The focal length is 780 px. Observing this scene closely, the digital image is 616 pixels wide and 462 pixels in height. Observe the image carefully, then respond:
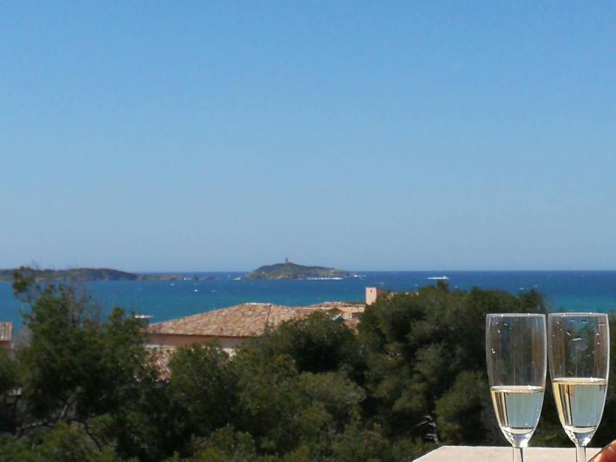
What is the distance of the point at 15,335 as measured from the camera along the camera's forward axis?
71.1ft

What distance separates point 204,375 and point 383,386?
5.90 metres

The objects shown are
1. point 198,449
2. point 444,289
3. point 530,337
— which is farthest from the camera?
point 444,289

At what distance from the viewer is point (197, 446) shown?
9984mm

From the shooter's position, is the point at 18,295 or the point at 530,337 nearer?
the point at 530,337

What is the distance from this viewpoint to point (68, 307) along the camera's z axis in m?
11.9

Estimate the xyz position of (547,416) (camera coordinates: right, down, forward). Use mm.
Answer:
(3626, 2807, 11812)

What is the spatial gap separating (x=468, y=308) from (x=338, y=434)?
482 cm

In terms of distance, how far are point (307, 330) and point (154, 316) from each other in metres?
47.0

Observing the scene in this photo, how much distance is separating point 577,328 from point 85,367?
10.3 metres

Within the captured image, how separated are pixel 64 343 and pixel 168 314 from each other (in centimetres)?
5557

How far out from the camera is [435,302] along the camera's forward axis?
16.4m

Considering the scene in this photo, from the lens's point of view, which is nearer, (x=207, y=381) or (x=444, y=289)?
(x=207, y=381)

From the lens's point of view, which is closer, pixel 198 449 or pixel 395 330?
pixel 198 449

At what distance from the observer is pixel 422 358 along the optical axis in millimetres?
15672

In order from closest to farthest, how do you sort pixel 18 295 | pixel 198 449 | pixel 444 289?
pixel 198 449 → pixel 18 295 → pixel 444 289

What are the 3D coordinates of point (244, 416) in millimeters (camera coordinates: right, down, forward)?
(-874, 2555, 10750)

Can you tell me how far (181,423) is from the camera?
34.7ft

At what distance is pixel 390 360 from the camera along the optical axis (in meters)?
16.3

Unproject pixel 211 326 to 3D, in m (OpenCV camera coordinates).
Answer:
(-3.33, 3.29, 26.94)

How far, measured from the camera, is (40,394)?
1071 centimetres

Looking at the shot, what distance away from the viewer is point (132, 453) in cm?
1035

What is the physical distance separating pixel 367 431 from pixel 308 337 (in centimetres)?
425
